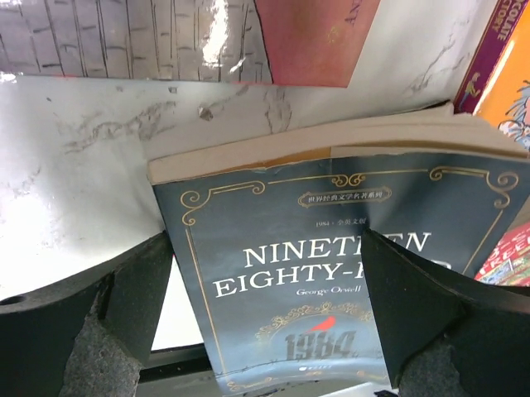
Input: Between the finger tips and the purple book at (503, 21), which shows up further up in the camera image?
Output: the purple book at (503, 21)
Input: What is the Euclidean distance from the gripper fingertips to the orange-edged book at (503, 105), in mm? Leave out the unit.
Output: 132
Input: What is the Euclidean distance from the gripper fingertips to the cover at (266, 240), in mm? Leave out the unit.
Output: 5
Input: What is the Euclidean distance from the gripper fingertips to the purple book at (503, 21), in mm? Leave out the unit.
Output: 137
